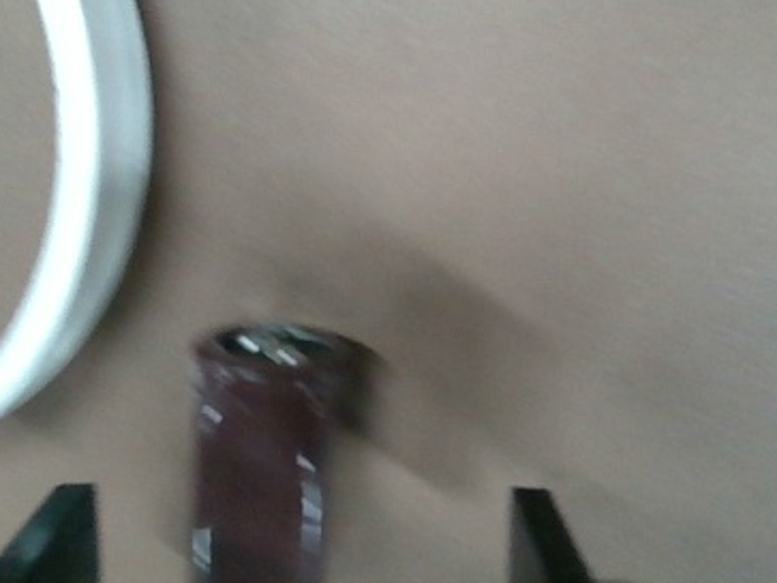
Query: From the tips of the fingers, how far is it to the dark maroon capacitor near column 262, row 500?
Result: 0.015 metres
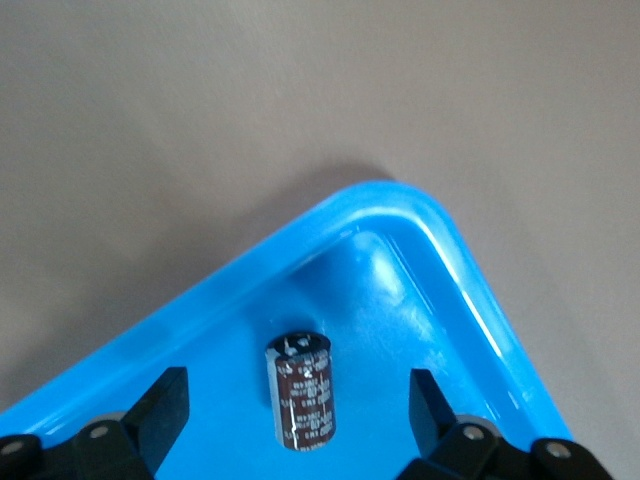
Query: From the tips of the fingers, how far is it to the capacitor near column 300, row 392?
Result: 0.006 metres
